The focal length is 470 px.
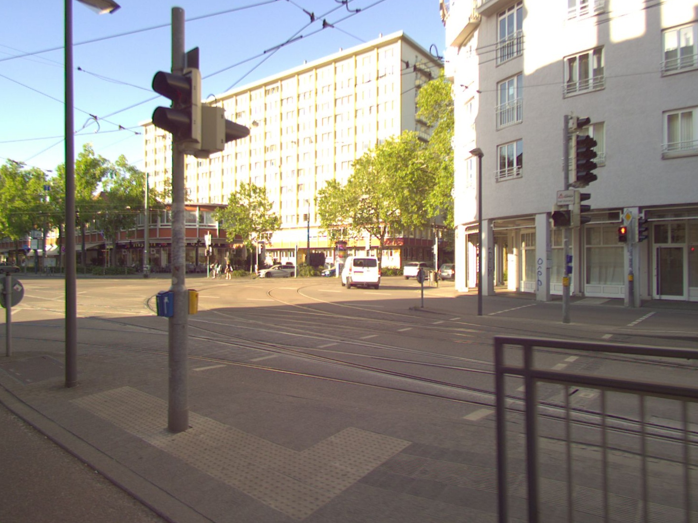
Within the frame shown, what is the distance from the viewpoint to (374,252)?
76.4 metres

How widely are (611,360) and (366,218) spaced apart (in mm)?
53387

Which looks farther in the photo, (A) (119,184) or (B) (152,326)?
(A) (119,184)

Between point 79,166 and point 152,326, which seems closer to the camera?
point 152,326

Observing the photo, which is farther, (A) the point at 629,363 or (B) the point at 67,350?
(B) the point at 67,350

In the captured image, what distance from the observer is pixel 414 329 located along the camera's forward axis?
13.1 m

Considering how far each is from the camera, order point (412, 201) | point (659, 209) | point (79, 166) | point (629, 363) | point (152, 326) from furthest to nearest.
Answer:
point (79, 166) → point (412, 201) → point (659, 209) → point (152, 326) → point (629, 363)

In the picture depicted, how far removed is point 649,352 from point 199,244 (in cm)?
5055

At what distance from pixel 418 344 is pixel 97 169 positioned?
59.3 meters

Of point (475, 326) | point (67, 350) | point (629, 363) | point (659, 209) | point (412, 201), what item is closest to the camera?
point (629, 363)

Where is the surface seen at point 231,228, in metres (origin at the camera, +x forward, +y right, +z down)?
(50.37, -12.65, -3.48)

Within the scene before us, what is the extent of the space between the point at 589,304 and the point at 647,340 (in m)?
9.30

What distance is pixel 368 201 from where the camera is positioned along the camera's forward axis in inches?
2245

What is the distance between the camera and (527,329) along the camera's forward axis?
14272 millimetres

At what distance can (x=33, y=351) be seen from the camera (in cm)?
899

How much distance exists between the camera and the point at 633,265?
55.1ft

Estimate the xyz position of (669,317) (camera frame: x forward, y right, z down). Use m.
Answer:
(18.09, 11.89, 2.01)

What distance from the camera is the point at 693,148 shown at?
52.5 ft

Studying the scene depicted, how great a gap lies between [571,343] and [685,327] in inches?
299

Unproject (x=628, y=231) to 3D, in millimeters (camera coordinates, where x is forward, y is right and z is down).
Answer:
(16575, 9557, -999)

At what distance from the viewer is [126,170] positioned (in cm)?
5163

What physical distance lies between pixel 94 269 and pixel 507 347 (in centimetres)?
7025

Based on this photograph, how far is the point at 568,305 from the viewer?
21.4 metres
